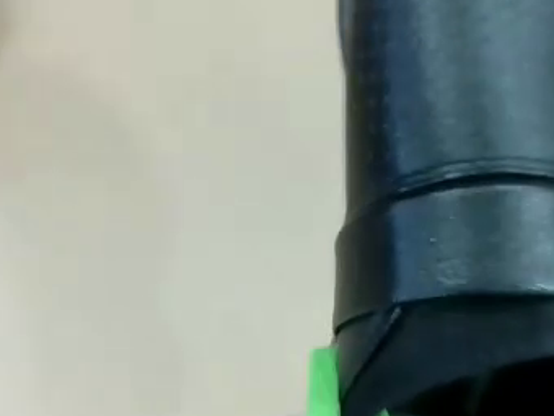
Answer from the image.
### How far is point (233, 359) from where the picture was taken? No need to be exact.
~0.39 m

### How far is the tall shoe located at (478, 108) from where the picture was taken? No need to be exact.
~0.11 m

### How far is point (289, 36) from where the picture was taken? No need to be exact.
~0.39 m

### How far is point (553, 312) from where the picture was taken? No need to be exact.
~0.10 m

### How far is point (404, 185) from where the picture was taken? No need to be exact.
~0.12 m

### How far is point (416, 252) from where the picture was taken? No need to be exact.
~0.11 m

